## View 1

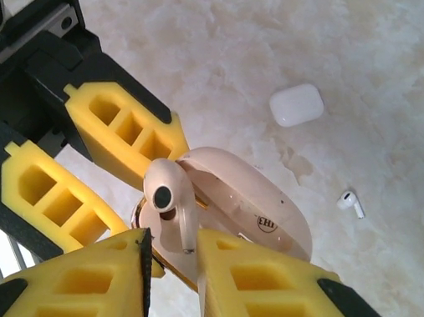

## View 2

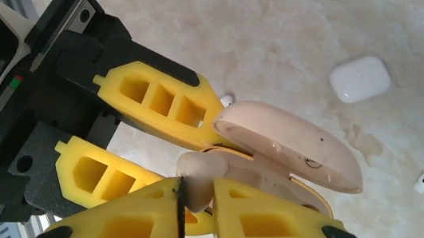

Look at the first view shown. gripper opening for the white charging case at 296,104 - 5.9cm
